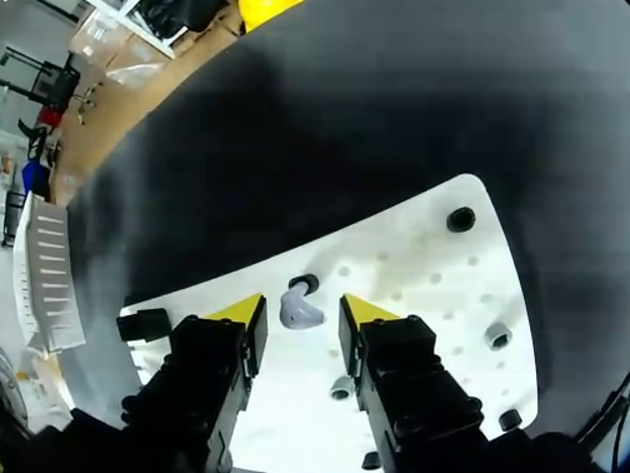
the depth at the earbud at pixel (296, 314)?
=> 10.6 cm
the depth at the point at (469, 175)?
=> 11.1 cm
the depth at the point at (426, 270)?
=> 11.7 cm
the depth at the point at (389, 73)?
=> 13.2 cm
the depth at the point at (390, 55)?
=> 13.1 cm
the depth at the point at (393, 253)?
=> 12.3 cm
